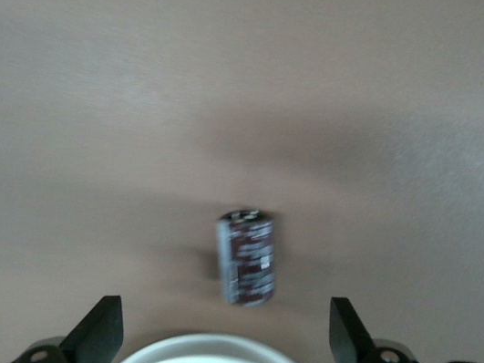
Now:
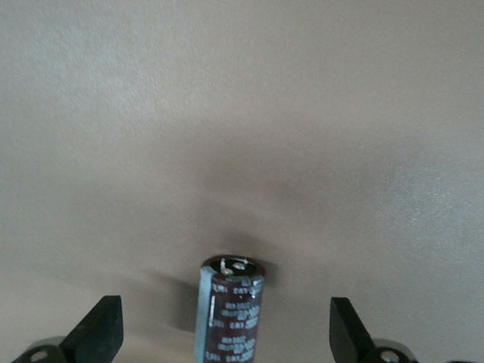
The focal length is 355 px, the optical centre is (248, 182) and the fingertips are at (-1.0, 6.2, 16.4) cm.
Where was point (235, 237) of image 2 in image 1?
[244, 195]
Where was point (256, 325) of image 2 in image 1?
[272, 261]
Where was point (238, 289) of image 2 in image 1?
[250, 232]
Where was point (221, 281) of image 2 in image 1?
[234, 228]
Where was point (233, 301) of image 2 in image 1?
[247, 243]
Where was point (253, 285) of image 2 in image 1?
[264, 228]
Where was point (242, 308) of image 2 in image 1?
[256, 248]
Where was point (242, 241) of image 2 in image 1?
[250, 198]
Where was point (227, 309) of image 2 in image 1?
[242, 250]
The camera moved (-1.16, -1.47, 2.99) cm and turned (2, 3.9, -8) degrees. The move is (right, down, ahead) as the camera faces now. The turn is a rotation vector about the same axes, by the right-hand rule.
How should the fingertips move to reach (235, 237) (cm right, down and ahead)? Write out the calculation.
In image 1: (244, 195)
Lens distortion: small
With the camera's turn undone = (244, 195) rotated by (-2, -3.9, 8) degrees = (217, 205)
Shift in y = 205 - 237 = -32 px
Pixels from centre = 205 - 182 = 23 px
Depth = (focal length * move down - pixels from centre * move ahead) / shift = (355 * (-1.47) - 23 * 2.99) / (-32) = (-521.85 - 68.77) / (-32) = -590.62 / (-32) = 18.5 cm
Right of the camera = (x - centre x) * depth / focal length = (235 - 248) * 18.5 / 355 = -0.7 cm
Down from the camera = (y - centre y) * depth / focal length = (237 - 182) * 18.5 / 355 = 2.9 cm
From the fingertips = (right, down, depth) - fingertips = (-0.7, 2.9, 18.5) - (-1.0, 6.2, 16.4) = (0.3, -3.3, 2.1) cm
Is that point where the fingertips would close? no
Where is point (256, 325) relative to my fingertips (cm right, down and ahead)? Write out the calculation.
In image 1: (272, 261)
Lens distortion: small
With the camera's turn undone = (272, 261) rotated by (-2, -3.9, 8) degrees = (236, 275)
Shift in y = 275 - 325 = -50 px
Pixels from centre = 275 - 182 = 93 px
Depth = (focal length * move down - pixels from centre * move ahead) / shift = (355 * (-1.47) - 93 * 2.99) / (-50) = (-521.85 - 278.07) / (-50) = -799.92 / (-50) = 16.0 cm
Right of the camera = (x - centre x) * depth / focal length = (256 - 248) * 16.0 / 355 = 0.4 cm
Down from the camera = (y - centre y) * depth / focal length = (325 - 182) * 16.0 / 355 = 6.4 cm
From the fingertips = (right, down, depth) - fingertips = (0.4, 6.4, 16.0) - (-1.0, 6.2, 16.4) = (1.4, 0.2, -0.4) cm
Is that point where the fingertips would close? yes
